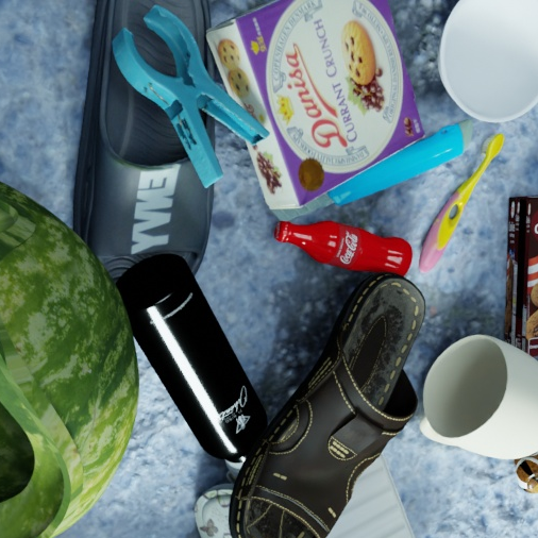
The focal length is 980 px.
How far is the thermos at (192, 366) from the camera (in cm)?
77.3
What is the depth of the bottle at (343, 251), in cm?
81.1
